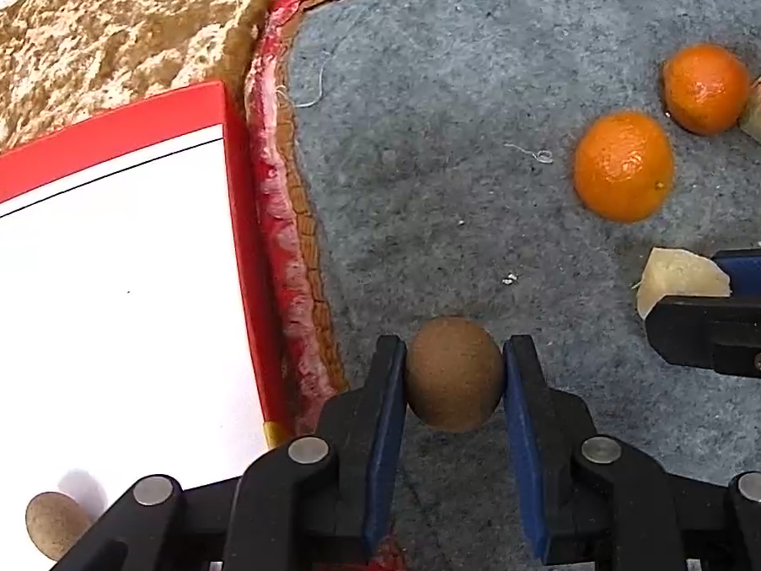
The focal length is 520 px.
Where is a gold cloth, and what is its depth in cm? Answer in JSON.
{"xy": [142, 1], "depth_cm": 21.2}
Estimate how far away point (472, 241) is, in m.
0.166
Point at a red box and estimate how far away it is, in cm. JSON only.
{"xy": [229, 111], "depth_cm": 15.9}
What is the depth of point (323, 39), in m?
0.184
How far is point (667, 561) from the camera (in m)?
0.053
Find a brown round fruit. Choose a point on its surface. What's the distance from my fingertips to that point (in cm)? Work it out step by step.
Where the fingertips would meet: pixel (451, 352), depth ~ 13.1 cm
Brown round fruit: pixel (452, 372), depth ~ 10.7 cm
Forward = object depth - fingertip depth = 10.7 - 13.1 = -2.4 cm
Right of the fingertips ~ 0.0 cm
Down from the fingertips ~ -0.2 cm
Total distance = sqrt(forward**2 + right**2 + down**2) = sqrt((-2.4)**2 + 0.0**2 + (-0.2)**2) = 2.4 cm
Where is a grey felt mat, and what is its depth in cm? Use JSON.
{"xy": [479, 70], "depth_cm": 18.6}
